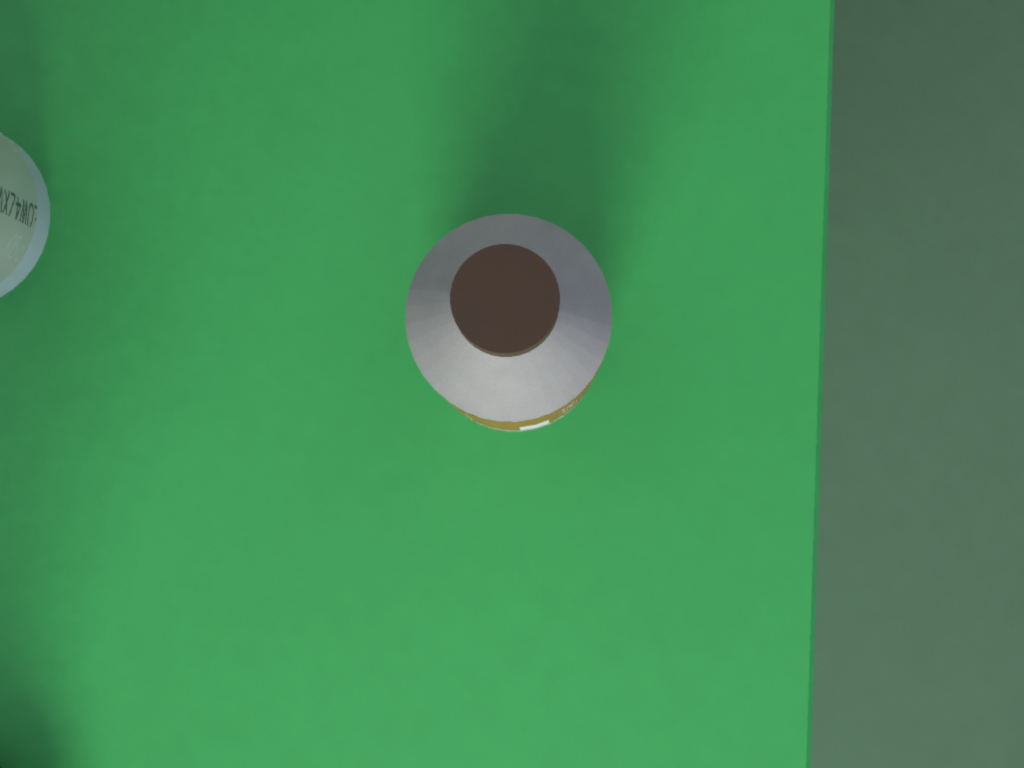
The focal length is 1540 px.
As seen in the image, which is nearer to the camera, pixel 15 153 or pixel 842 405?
pixel 15 153

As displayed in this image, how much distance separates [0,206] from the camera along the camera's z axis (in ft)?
1.710

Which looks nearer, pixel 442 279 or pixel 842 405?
pixel 442 279

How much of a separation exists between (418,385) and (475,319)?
15.1 cm

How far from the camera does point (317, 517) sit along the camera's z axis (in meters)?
0.563

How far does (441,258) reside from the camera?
45.6 centimetres

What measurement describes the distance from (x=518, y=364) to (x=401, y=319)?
0.448 ft

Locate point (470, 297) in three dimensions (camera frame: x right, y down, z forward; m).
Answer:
(-0.011, -0.024, 0.419)

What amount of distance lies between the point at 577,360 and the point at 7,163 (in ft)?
0.724

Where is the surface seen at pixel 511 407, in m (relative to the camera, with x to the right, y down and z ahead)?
(0.000, 0.007, 0.456)

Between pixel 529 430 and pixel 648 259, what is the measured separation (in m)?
0.077

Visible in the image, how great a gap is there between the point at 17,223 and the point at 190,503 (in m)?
0.117

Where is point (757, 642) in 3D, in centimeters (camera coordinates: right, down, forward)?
(8.9, 9.4, 55.7)

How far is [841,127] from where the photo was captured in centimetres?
118.5

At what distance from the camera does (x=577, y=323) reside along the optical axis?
1.464 feet

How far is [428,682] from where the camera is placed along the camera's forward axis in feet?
1.833

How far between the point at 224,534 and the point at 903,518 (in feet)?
2.377

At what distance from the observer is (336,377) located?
567mm

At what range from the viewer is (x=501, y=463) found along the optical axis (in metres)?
0.563

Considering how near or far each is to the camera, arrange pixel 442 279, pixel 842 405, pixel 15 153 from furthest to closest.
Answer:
1. pixel 842 405
2. pixel 15 153
3. pixel 442 279

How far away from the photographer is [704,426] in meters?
0.563

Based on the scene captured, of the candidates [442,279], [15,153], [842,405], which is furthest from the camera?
[842,405]

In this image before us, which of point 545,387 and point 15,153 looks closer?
point 545,387
